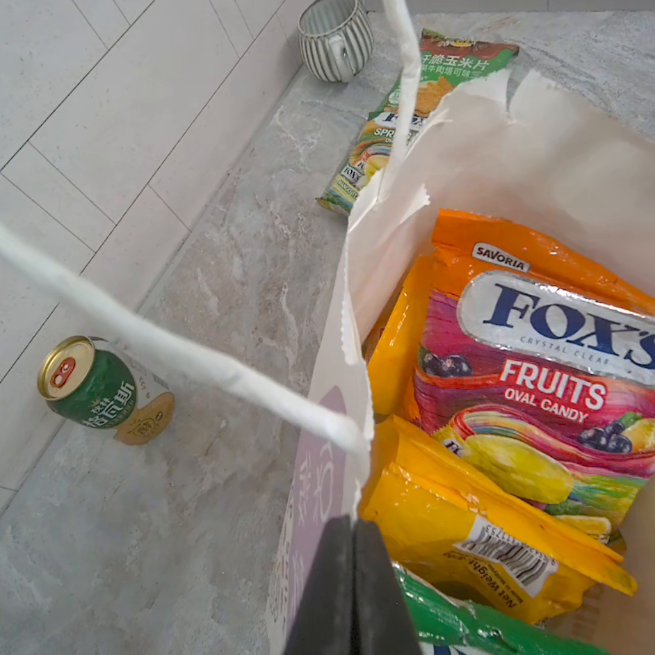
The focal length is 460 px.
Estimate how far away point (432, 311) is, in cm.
25.2
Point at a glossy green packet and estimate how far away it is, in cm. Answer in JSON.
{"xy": [465, 633], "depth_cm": 21.6}
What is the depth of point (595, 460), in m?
0.236
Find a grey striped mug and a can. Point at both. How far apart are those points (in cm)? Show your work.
Grey striped mug: pixel (335, 39), depth ≈ 62.1 cm
Can: pixel (103, 393), depth ≈ 39.2 cm
Gap in the image plane ≈ 42.9 cm
Depth gap = 62.1 - 39.2 = 22.9 cm
Straight-line distance = √(gap in the image plane² + depth gap²) = √(42.9² + 22.9²) = 48.6 cm
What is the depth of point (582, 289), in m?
0.238
